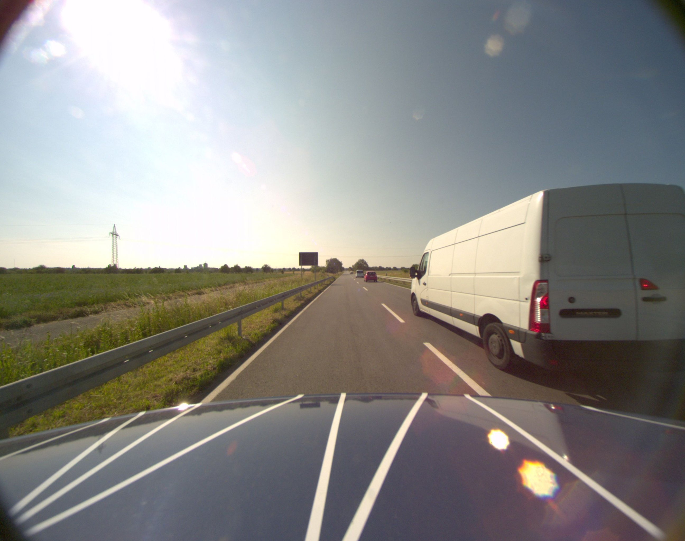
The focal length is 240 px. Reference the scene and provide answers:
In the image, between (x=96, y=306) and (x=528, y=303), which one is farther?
(x=96, y=306)

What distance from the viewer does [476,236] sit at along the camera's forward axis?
4217mm

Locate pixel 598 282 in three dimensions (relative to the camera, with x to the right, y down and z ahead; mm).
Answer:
(2214, 83, 2090)

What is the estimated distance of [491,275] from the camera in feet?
11.7

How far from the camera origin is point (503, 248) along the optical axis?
11.1 ft

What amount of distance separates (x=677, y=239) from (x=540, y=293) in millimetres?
1183

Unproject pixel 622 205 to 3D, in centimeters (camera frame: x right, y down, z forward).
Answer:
(227, -55, 196)

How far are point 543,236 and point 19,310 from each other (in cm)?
1427

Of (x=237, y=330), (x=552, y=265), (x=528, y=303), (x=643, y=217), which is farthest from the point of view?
(x=237, y=330)

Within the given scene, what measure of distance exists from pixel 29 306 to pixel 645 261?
1518 centimetres

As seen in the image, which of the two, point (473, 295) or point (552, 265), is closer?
point (552, 265)

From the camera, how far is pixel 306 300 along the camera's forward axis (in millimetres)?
13261

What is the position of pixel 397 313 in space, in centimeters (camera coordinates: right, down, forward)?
(202, 152, 906)

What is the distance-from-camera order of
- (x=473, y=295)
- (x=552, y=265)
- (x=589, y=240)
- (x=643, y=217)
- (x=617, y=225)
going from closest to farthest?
1. (x=643, y=217)
2. (x=617, y=225)
3. (x=589, y=240)
4. (x=552, y=265)
5. (x=473, y=295)

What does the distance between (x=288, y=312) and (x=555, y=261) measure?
858 cm

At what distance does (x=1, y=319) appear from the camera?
24.3 feet

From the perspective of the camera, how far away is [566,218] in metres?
2.44

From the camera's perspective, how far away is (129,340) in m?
4.60

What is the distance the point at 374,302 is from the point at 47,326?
11859 mm

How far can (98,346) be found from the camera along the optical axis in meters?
4.30

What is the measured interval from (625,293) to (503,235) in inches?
67.1

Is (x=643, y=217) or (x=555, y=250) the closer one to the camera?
(x=643, y=217)

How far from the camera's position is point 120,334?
554cm
